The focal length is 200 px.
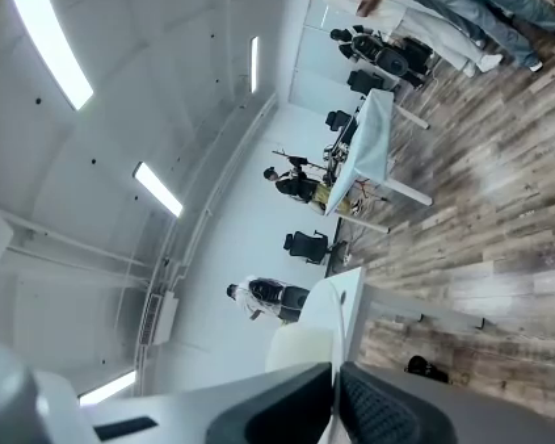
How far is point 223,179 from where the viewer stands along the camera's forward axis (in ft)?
13.658

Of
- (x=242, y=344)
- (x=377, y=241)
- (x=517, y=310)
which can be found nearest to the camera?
(x=517, y=310)

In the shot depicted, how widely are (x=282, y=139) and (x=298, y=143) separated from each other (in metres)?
0.413

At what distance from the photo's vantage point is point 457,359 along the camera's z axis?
58.1cm

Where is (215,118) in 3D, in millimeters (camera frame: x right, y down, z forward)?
(-1509, -2419, 4754)

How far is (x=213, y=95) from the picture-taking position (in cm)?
431.8

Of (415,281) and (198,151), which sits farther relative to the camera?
(198,151)

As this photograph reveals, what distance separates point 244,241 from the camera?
4255 mm

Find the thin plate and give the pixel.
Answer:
(331, 318)

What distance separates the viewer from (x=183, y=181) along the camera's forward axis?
171.28 inches

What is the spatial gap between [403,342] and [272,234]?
3.441 metres

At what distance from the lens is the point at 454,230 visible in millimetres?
969

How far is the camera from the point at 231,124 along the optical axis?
4730mm

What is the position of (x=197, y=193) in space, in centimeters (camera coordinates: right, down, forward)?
(-163.7, -59.7, 423.9)

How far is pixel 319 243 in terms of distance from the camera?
370.8 cm

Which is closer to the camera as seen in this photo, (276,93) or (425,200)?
(425,200)

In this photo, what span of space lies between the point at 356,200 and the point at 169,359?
4805 mm

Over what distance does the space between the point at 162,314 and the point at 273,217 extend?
9.240 ft
